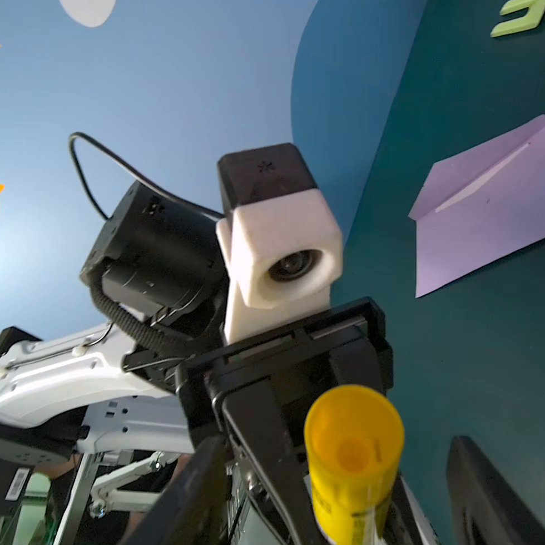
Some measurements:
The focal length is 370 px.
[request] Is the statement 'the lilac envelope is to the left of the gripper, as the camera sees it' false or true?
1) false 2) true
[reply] 1) false
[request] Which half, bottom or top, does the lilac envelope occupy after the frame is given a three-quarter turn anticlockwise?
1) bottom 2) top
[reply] 1) bottom
